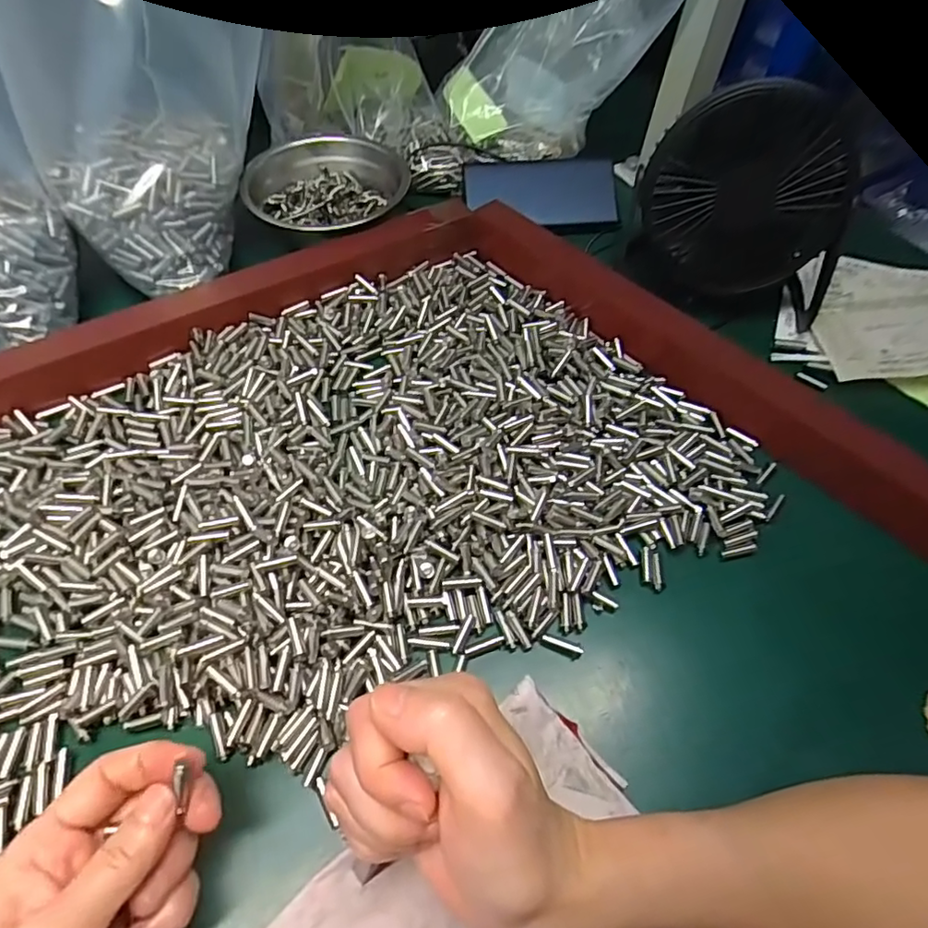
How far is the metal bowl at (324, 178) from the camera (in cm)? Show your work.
Endpoints: (240, 184), (410, 184)
Physical size ~ 13.7 cm
Size in the image = 410 - 240 = 170 px
Focal length ~ 590 px
Distance = focal length * physical size / size in the image = 590 * 13.7 / 170 = 47.5 cm
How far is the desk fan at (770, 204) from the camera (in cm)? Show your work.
Endpoints: (799, 80), (799, 332)
Physical size ~ 16.4 cm
Size in the image = 332 - 80 = 252 px
Distance = focal length * physical size / size in the image = 590 * 16.4 / 252 = 38.4 cm
